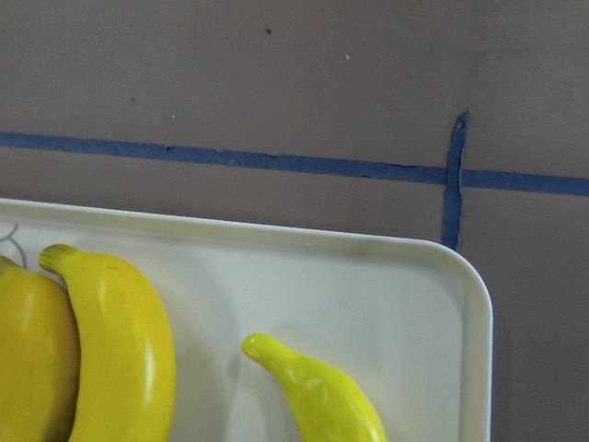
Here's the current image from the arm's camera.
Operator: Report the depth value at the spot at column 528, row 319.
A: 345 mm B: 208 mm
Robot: B
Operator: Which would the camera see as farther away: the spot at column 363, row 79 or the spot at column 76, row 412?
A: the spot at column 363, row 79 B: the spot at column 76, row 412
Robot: A
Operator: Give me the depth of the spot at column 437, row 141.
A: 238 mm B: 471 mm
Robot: A
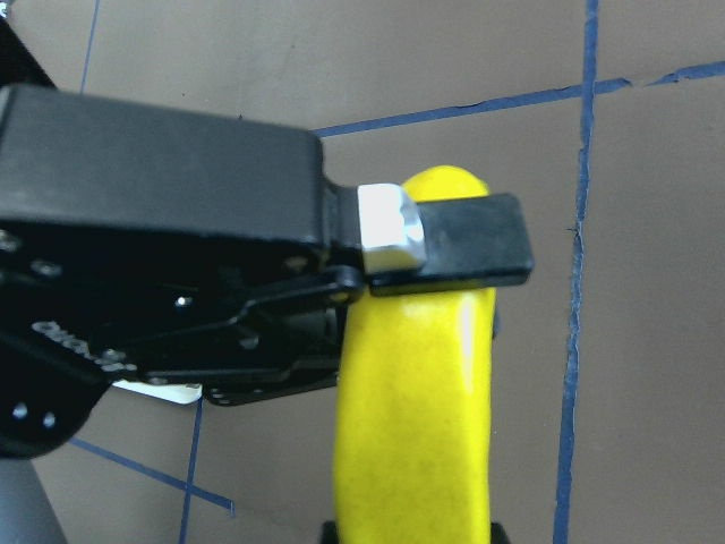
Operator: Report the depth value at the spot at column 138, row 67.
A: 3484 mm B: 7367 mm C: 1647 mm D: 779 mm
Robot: D
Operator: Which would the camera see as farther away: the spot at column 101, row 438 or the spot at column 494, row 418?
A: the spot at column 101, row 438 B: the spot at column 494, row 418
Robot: A
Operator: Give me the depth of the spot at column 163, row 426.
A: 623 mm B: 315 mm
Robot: A
